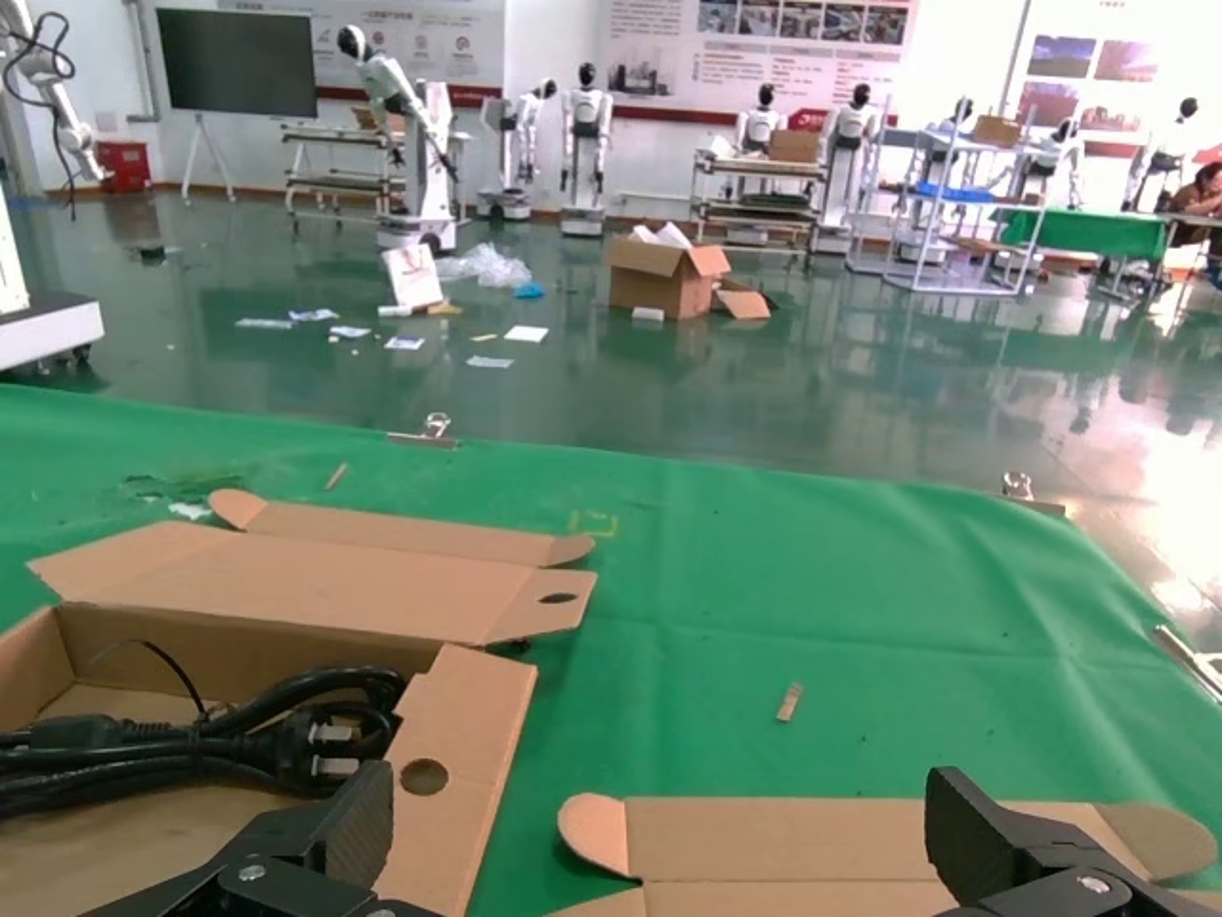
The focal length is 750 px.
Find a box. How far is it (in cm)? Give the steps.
Location: (669, 277)
Edges: (611, 275), (712, 284)
Apparent size = √((712 − 611)² + (284 − 275)²) = 101 px
True size ≈ 56.9 cm
Distance from the camera = focal length × true size ÷ apparent size = 750 × 56.9 ÷ 101 = 422.5 cm
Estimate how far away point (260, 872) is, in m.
0.095
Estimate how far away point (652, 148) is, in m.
5.891
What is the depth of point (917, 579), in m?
0.589
